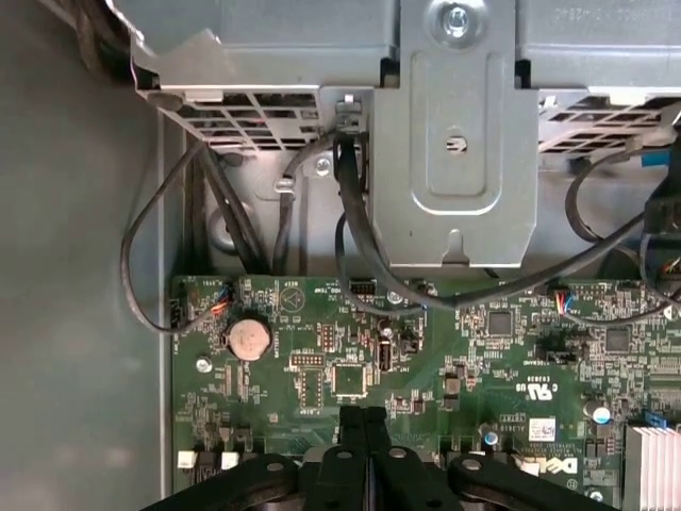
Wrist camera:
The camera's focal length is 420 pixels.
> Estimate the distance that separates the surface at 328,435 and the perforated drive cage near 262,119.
15.1 centimeters
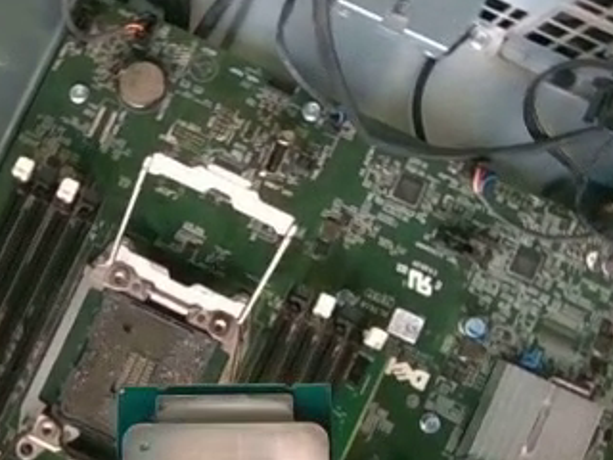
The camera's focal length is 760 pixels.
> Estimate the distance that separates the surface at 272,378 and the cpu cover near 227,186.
9.0 centimeters
